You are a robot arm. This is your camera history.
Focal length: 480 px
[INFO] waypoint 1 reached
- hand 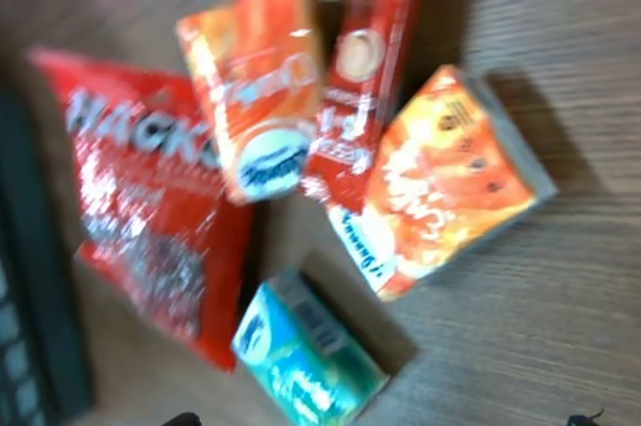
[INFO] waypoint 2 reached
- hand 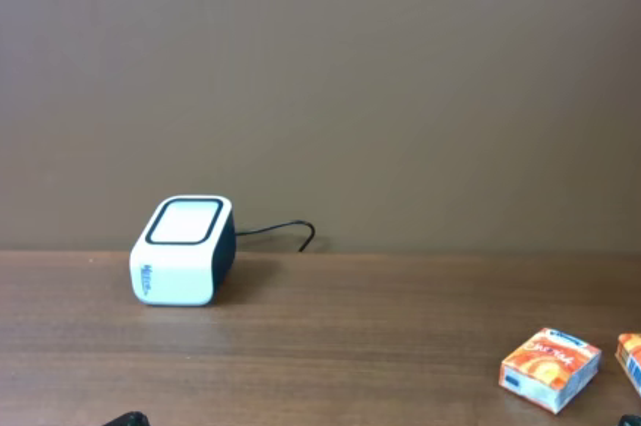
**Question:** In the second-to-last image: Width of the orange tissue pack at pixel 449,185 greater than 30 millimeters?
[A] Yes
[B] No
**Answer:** A

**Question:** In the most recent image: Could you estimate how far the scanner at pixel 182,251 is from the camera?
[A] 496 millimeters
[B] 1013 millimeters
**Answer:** A

